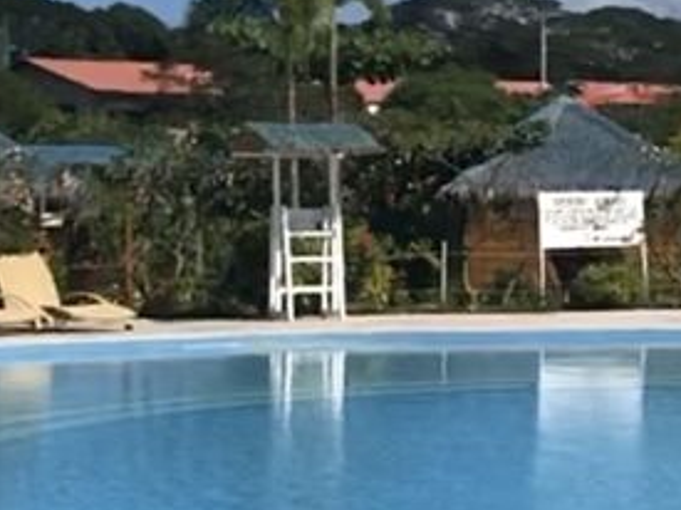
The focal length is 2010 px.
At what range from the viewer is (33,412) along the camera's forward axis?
51.9 ft

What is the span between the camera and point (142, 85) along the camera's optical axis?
5956 centimetres

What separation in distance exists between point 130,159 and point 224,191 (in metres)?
1.15

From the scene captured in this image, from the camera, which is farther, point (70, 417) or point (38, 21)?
point (38, 21)

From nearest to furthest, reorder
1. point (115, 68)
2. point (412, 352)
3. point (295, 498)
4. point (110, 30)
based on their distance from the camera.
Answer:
point (295, 498) → point (412, 352) → point (115, 68) → point (110, 30)

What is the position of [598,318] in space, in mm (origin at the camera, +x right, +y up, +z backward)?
(2778, -686, -21657)

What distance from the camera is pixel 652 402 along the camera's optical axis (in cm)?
1621

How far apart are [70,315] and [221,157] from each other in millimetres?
4034

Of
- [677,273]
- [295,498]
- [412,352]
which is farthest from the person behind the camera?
[677,273]

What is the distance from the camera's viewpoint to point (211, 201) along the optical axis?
23562mm

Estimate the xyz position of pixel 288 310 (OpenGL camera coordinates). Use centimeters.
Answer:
(-55, -59, -2162)

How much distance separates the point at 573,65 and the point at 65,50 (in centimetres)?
1894

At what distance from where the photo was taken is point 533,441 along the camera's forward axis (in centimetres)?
1407

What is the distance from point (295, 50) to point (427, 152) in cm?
220

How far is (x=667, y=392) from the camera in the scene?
16.9 metres

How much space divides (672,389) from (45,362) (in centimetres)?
586

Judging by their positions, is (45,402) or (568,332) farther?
(568,332)

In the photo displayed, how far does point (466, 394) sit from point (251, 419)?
2322mm

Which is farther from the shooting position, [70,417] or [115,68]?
[115,68]

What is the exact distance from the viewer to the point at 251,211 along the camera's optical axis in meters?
23.7

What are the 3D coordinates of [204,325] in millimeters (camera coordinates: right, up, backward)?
(-1394, -722, -20903)

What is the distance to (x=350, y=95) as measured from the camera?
33713 mm

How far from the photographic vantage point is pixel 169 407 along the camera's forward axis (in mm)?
16185
